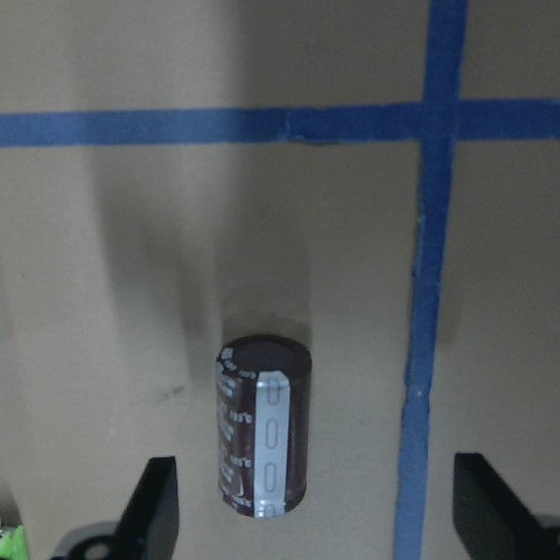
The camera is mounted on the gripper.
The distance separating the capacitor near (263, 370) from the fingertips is 3.5 cm.
